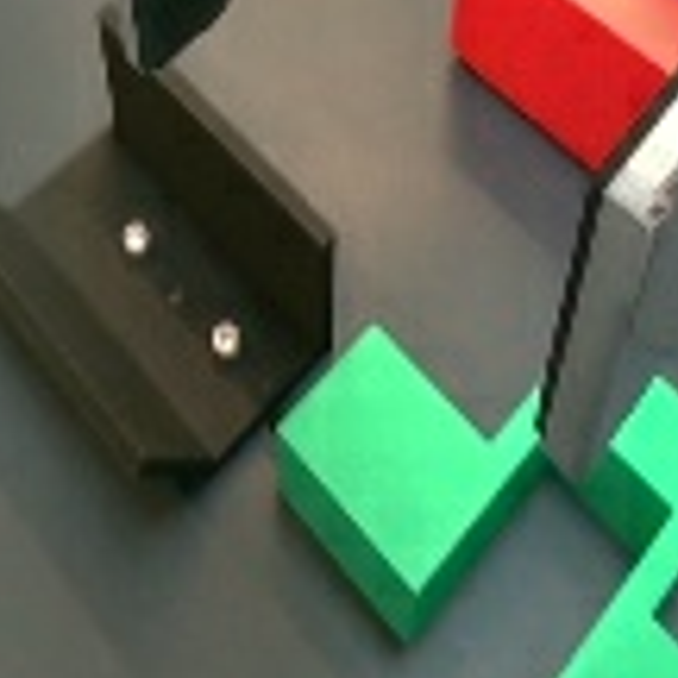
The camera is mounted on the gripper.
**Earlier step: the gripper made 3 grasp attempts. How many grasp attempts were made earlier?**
The gripper made 3 grasp attempts.

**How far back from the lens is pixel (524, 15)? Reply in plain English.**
Depth: 38.7 cm.

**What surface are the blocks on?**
A plain grey surface

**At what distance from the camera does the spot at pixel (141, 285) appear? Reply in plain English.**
Around 36.2 cm.

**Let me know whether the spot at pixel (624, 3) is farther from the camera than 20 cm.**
Yep.

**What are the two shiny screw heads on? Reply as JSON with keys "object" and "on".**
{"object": "two shiny screw heads", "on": "black angled bracket"}

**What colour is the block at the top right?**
The block at the top right is red.

